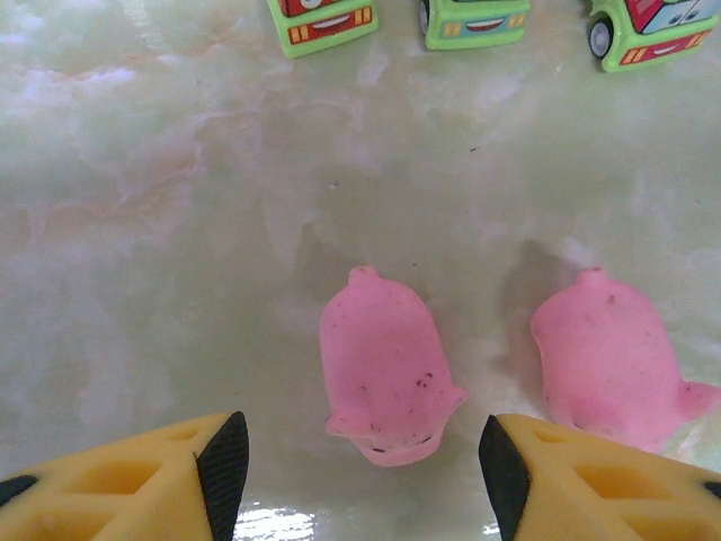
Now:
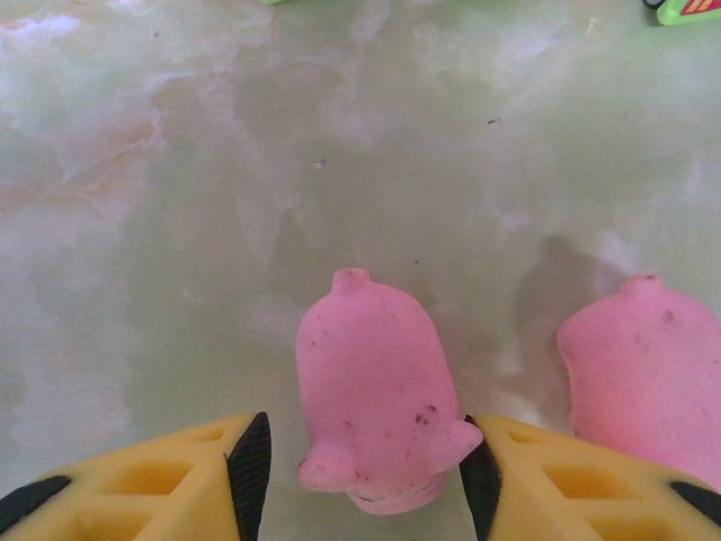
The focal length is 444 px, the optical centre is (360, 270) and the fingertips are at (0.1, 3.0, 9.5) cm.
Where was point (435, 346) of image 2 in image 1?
[431, 327]
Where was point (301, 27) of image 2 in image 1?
[316, 75]
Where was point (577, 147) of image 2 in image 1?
[543, 169]
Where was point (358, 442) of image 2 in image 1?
[372, 401]
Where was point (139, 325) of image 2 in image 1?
[185, 320]
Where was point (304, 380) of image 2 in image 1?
[327, 354]
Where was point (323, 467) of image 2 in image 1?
[346, 420]
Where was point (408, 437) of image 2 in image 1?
[411, 398]
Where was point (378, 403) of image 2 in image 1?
[387, 371]
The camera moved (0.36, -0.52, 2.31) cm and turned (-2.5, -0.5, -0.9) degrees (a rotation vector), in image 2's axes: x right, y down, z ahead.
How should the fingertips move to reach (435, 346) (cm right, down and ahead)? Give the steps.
In image 1: (431, 327)
Lens distortion: small
Without the rotation = (431, 327) rotated by (2.5, 0.5, 0.9) degrees = (434, 309)
Parallax in y = 309 - 346 = -37 px
Pixels from centre = 309 - 270 = 39 px
Depth = (focal length * move down - pixels from centre * move ahead) / parallax = (444 * (-0.52) - 39 * 2.31) / (-37) = (-230.88 - 90.09) / (-37) = -320.97 / (-37) = 8.7 cm
Right of the camera = (x - centre x) * depth / focal length = (435 - 360) * 8.7 / 444 = 1.5 cm
Down from the camera = (y - centre y) * depth / focal length = (346 - 270) * 8.7 / 444 = 1.5 cm
From the fingertips = (right, down, depth) - fingertips = (1.5, 1.5, 8.7) - (0.1, 3.0, 9.5) = (1.4, -1.5, -0.8) cm
Would the fingertips close on that exact spot? maybe
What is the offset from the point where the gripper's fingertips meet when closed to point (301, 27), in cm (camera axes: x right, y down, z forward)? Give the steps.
In image 1: (316, 75)
Lens distortion: small
Without the rotation = (316, 75) rotated by (2.5, 0.5, 0.9) degrees = (322, 51)
Parallax in y = 51 - 27 = 24 px
Pixels from centre = 51 - 270 = -219 px
Depth = (focal length * move down - pixels from centre * move ahead) / parallax = (444 * (-0.52) - (-219) * 2.31) / 24 = (-230.88 - (-505.89)) / 24 = 275.01 / 24 = 11.5 cm
Right of the camera = (x - centre x) * depth / focal length = (301 - 360) * 11.5 / 444 = -1.5 cm
Down from the camera = (y - centre y) * depth / focal length = (27 - 270) * 11.5 / 444 = -6.3 cm
From the fingertips = (right, down, depth) - fingertips = (-1.5, -6.3, 11.5) - (0.1, 3.0, 9.5) = (-1.6, -9.3, 2.0) cm
Would the fingertips close on that exact spot? no
